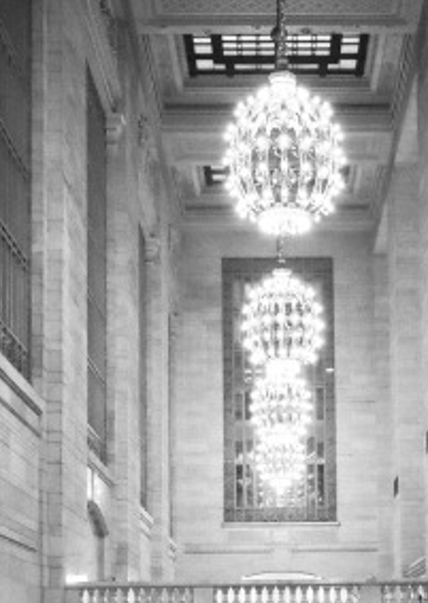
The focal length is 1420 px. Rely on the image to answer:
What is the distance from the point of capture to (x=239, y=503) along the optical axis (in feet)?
150

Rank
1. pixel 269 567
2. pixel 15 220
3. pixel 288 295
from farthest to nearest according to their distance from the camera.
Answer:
1. pixel 269 567
2. pixel 288 295
3. pixel 15 220

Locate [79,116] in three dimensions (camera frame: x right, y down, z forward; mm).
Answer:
(-2207, -3032, 24254)

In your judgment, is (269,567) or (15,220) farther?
(269,567)

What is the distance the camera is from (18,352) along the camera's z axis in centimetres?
2042

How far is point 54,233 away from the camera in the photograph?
71.2 ft

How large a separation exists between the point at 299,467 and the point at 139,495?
3744 mm

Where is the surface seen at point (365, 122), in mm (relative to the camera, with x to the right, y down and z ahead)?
(3876, -4538, 37042)

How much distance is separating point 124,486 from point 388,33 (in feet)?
39.3

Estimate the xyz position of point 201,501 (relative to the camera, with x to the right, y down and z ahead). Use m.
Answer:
(-0.42, 6.43, 45.58)

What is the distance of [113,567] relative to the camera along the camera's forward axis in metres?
27.9

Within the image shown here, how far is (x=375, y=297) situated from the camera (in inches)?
1793

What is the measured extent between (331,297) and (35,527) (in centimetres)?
2656

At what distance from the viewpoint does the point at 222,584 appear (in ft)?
68.1

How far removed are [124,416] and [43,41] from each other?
9.06 m

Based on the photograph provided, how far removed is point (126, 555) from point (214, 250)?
64.0ft

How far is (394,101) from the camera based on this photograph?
36.4 meters

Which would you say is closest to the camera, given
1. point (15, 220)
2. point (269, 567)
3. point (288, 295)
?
point (15, 220)

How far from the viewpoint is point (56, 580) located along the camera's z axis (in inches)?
814

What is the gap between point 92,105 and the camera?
28008 mm

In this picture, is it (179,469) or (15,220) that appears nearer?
(15,220)

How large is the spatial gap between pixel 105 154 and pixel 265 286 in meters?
6.66
